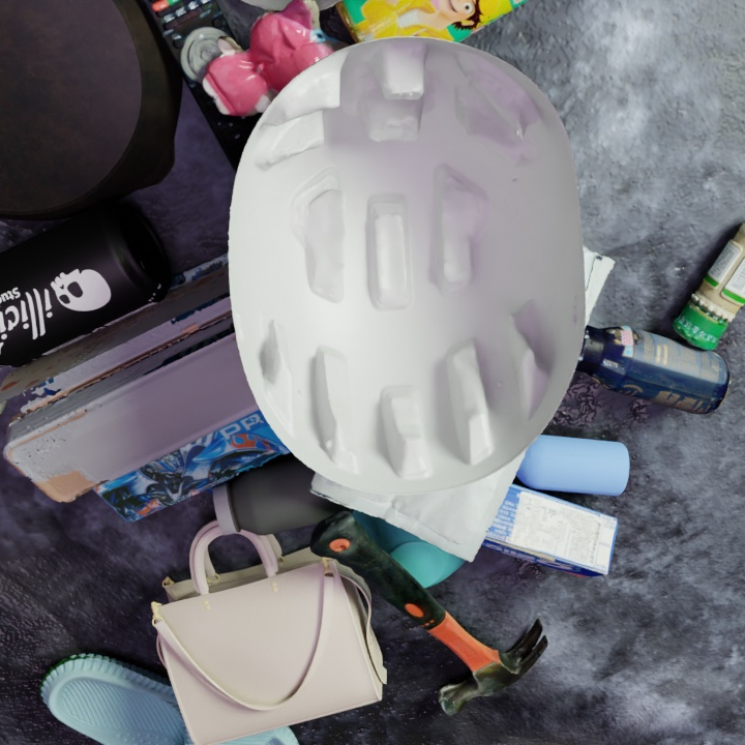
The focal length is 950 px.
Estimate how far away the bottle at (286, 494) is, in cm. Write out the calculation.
Edge pixels: (216, 516), (314, 472)
Physical size: about 9.1 cm
Apparent size = sqrt((314 - 216)^2 + (516 - 472)^2) = 107 px
Depth = focal length * physical size / apparent size = 950 * 9.1 / 107 = 80.8 cm
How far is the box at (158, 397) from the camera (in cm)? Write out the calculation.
Edge pixels: (10, 461), (238, 354)
Physical size: about 19.9 cm
Apparent size = sqrt((238 - 10)^2 + (461 - 354)^2) = 252 px
Depth = focal length * physical size / apparent size = 950 * 19.9 / 252 = 75.0 cm
